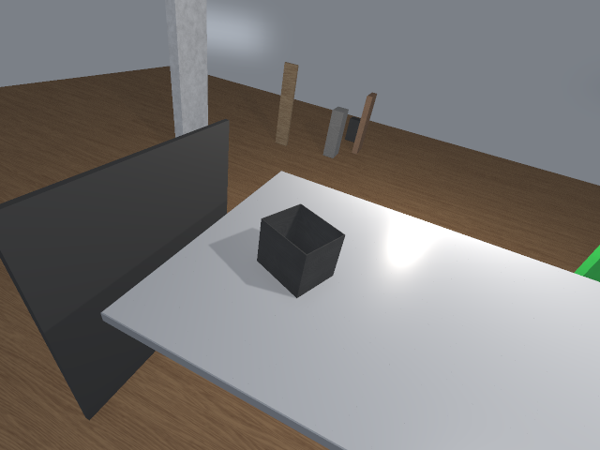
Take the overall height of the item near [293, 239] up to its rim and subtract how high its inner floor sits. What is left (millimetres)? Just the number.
142
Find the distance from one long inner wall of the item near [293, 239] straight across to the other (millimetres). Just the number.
134
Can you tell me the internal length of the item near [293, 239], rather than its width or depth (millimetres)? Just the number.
160
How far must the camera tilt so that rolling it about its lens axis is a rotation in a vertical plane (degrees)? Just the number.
35
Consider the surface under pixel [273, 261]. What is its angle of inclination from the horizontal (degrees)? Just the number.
90
